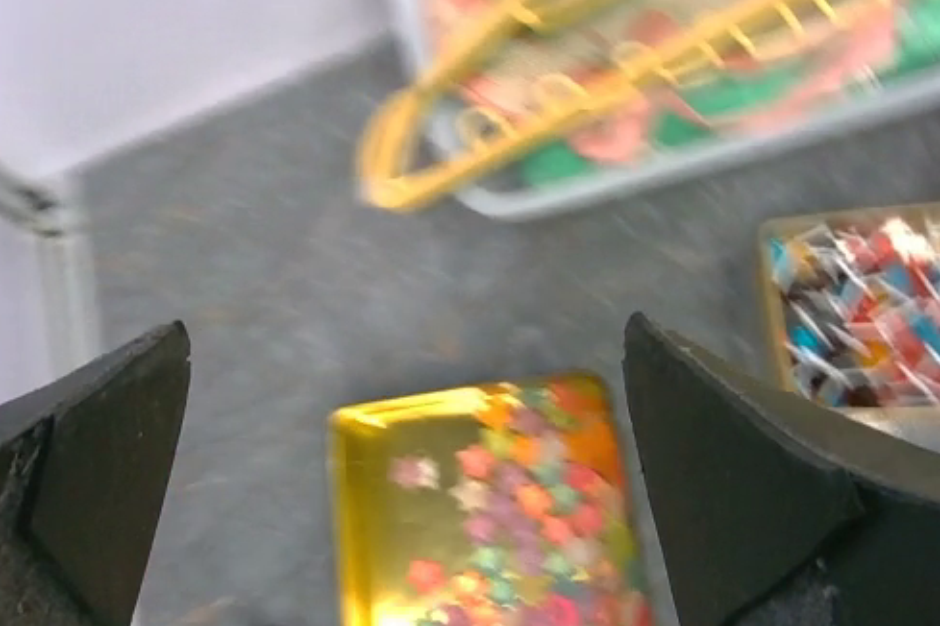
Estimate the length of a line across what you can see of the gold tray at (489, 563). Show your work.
True size: about 18.0 cm
Edge pixels: (339, 550), (631, 531)
Size in pixels = sqrt((631 - 339)^2 + (550 - 531)^2) = 293 px
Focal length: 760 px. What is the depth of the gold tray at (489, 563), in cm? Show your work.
Distance = focal length * true size / size in pixels = 760 * 18.0 / 293 = 46.7 cm
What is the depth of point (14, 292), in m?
0.608
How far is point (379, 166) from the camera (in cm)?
47.7
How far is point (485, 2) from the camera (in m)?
0.512
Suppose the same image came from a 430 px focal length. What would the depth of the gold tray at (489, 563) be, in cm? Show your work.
Distance = focal length * true size / size in pixels = 430 * 18.0 / 293 = 26.4 cm
